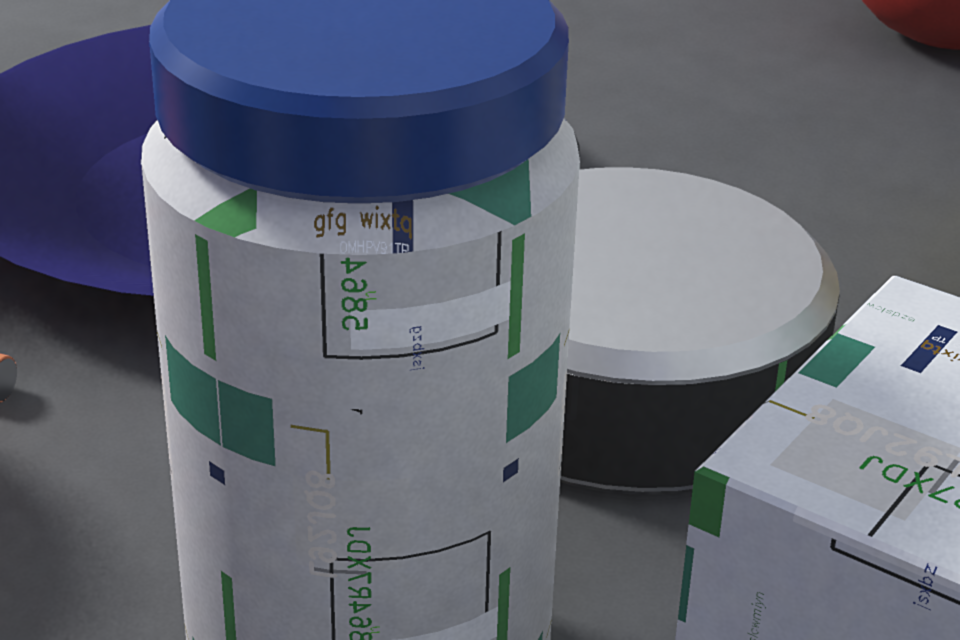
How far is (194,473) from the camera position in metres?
0.251

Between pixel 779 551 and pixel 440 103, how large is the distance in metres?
0.073

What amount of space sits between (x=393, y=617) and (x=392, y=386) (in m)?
0.042

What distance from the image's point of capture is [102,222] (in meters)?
0.427

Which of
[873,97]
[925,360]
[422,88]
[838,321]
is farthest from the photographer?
[873,97]

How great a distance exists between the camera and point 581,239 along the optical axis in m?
0.363

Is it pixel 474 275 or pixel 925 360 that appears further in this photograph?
pixel 925 360

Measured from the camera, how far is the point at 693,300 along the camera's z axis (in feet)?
1.126

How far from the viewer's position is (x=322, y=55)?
0.723ft

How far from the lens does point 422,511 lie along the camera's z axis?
9.51 inches

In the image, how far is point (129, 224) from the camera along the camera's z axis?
42.7 centimetres

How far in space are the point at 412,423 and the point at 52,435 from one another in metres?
0.150

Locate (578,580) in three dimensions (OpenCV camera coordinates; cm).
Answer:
(1.9, 5.0, 32.3)

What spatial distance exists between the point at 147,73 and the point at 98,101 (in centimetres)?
1.9

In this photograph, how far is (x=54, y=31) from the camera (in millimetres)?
538

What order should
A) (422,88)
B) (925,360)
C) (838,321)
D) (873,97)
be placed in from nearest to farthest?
(422,88), (925,360), (838,321), (873,97)

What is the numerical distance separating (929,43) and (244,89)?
36.8 cm

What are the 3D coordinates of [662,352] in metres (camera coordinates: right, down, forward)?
(0.035, 0.006, 0.327)

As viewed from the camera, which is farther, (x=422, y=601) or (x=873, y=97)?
(x=873, y=97)

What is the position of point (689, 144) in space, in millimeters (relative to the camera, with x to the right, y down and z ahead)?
(59, -50, 481)

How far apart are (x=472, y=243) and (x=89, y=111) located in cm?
27.2

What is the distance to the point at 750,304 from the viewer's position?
342 millimetres
